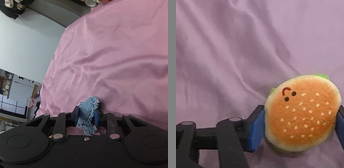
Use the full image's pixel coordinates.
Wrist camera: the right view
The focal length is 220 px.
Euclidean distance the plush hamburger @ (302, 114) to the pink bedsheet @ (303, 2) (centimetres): 15
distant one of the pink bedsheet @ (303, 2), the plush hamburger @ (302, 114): pink bedsheet
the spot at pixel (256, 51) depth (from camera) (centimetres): 20
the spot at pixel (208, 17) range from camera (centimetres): 21
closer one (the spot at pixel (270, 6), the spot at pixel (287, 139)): spot at pixel (287, 139)
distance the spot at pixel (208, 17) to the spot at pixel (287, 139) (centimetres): 14
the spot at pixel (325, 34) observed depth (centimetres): 22
